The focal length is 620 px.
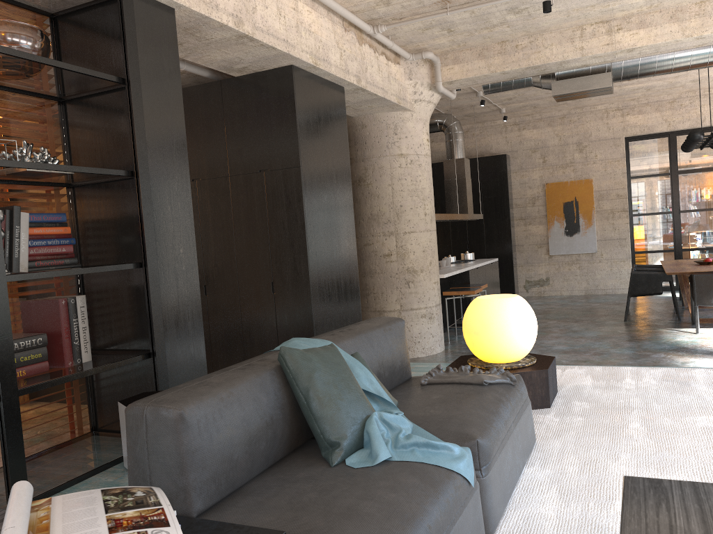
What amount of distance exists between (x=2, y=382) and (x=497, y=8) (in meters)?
5.37

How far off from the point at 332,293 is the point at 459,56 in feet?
11.6

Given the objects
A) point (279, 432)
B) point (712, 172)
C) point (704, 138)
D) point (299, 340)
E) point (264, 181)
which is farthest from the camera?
point (712, 172)

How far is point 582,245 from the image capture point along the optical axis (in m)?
12.6

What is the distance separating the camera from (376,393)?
234 cm

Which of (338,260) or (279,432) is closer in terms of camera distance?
(279,432)

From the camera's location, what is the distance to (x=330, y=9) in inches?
218

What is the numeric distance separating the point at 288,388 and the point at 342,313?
3653mm

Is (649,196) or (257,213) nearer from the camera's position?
(257,213)

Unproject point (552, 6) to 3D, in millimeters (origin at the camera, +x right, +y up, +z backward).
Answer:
(1927, 2564, -6072)

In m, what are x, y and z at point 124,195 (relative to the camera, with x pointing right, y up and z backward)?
(-1.35, 0.42, -3.58)

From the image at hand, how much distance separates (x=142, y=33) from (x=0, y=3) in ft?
2.49

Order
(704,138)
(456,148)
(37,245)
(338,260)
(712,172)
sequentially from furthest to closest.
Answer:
(712,172) → (456,148) → (704,138) → (338,260) → (37,245)

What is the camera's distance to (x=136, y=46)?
3.45 m

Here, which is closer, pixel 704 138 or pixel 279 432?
pixel 279 432

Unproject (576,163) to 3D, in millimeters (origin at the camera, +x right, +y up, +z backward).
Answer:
(4487, 2119, -12572)

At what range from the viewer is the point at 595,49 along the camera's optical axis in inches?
263

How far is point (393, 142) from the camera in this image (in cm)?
751

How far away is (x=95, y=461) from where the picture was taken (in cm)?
324

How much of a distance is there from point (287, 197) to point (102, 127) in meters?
1.88

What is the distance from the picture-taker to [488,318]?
3703 millimetres

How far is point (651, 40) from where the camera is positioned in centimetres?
646

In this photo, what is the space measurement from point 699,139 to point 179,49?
22.9 feet
